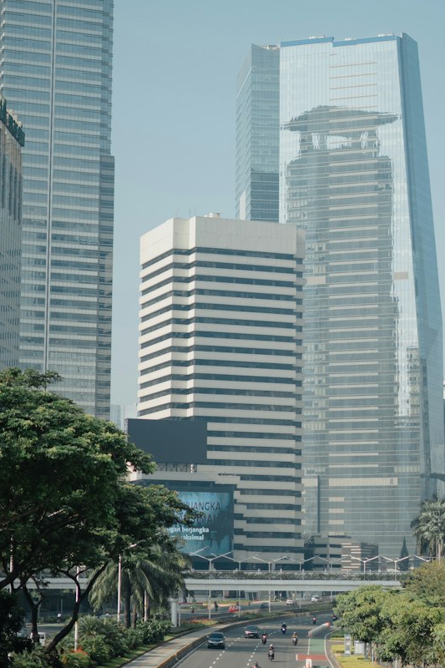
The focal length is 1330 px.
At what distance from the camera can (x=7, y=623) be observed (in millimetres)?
60939

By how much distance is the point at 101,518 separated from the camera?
53.2m

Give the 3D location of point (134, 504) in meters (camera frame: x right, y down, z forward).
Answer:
(-4.54, 8.78, 68.08)

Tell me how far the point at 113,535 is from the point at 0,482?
63.5 feet

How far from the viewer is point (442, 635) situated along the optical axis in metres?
43.1

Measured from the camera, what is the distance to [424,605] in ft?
212

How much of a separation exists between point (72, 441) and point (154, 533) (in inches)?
925

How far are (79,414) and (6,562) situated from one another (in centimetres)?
1623

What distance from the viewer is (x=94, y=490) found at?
49.0m

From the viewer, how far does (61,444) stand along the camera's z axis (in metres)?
45.7

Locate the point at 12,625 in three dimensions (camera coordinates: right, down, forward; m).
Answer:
(-9.71, 13.55, 61.56)

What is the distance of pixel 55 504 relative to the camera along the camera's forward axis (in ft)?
169

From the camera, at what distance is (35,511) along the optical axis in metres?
52.8

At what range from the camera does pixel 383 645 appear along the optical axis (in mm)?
68417

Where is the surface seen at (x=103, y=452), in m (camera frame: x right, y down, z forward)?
(-4.35, 4.38, 48.70)
